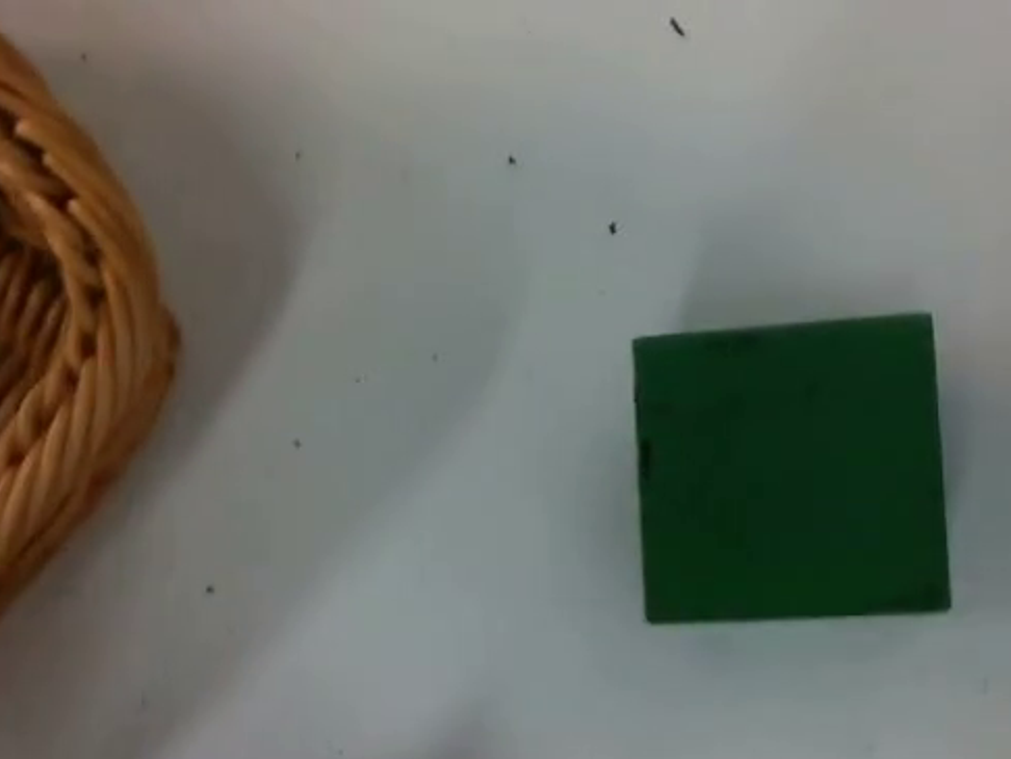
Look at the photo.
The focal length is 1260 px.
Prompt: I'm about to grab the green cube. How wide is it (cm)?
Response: 4.9

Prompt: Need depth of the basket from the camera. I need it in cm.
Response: 28.2

